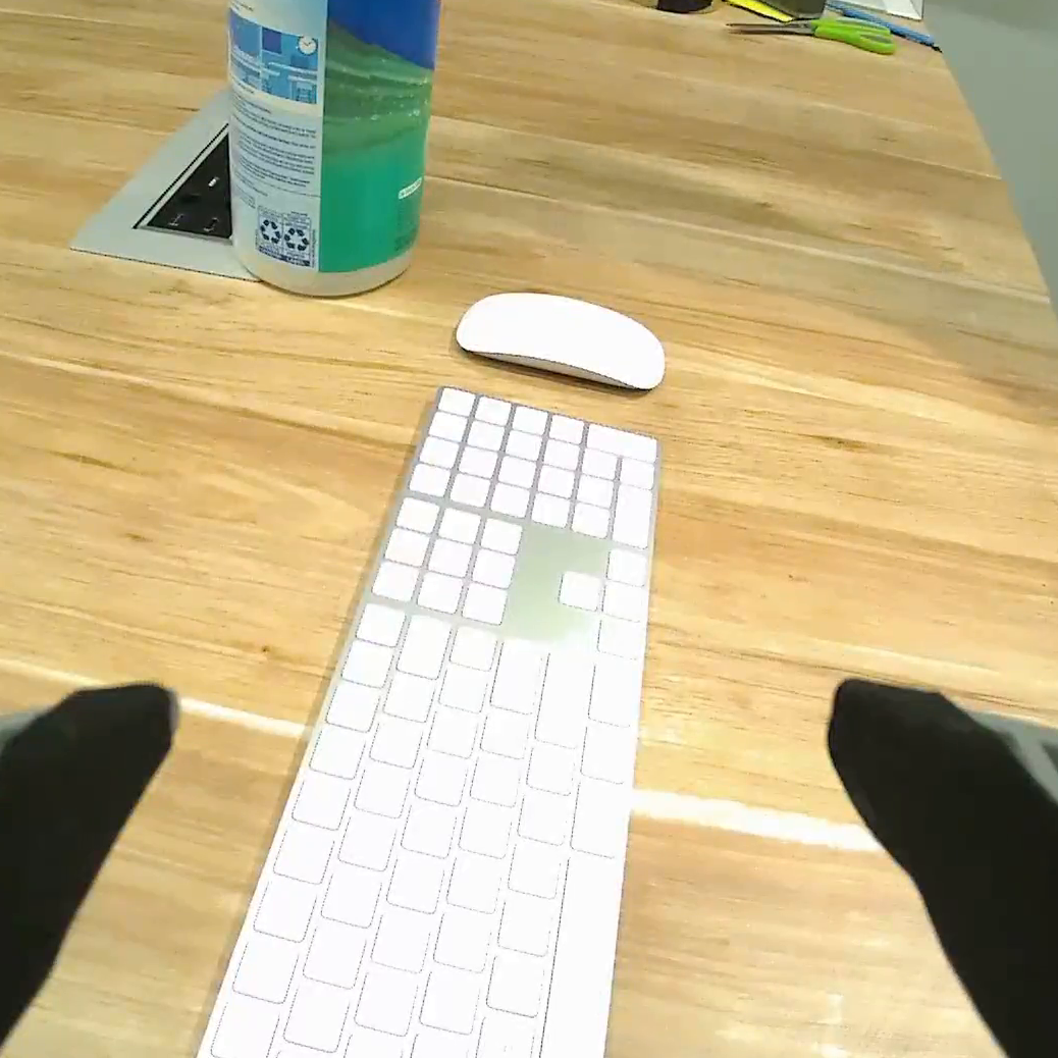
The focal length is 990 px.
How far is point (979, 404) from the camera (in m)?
0.56
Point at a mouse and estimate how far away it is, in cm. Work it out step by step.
Position in the image: (549, 333)
Endpoints: (465, 315), (663, 357)
Size in the image = sqrt((663 - 465)^2 + (357 - 315)^2) = 202 px
Physical size: about 11.0 cm
Distance from the camera = focal length * physical size / size in the image = 990 * 11.0 / 202 = 53.9 cm
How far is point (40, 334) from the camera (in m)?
0.50
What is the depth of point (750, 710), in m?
0.38
